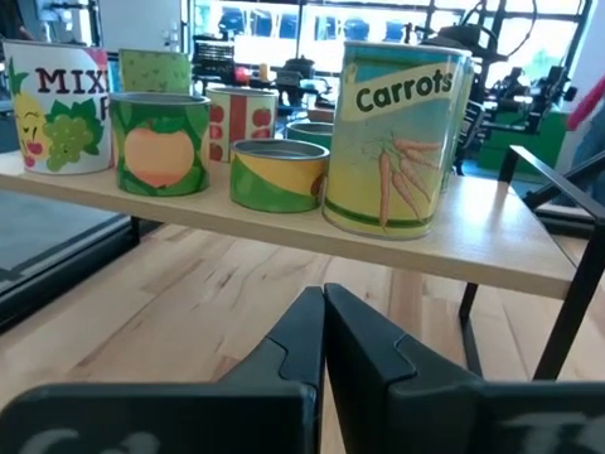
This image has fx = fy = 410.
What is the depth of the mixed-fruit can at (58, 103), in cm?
25.8
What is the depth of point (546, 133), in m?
2.02
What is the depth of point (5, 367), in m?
0.30
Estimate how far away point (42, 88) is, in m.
0.26
